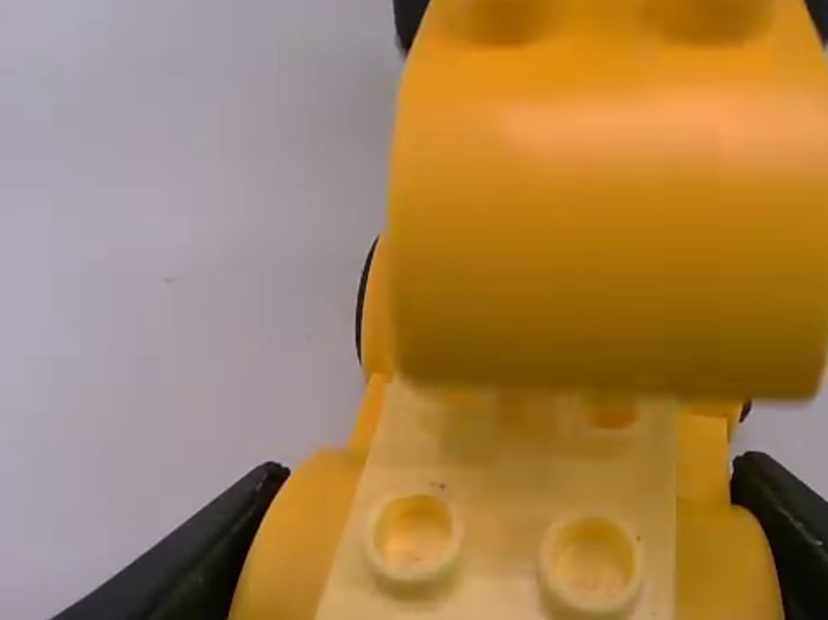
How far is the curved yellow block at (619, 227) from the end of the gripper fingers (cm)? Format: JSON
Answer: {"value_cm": 5.7}
